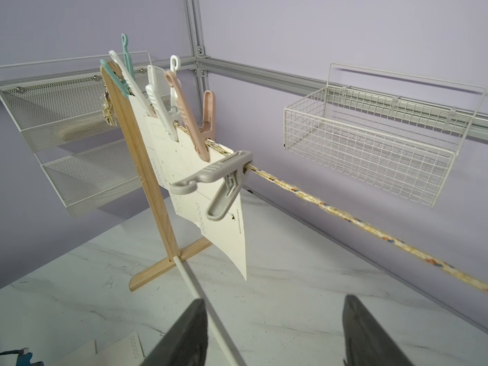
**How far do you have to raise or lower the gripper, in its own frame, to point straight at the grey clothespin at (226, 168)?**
25mm up

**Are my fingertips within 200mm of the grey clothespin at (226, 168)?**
Yes

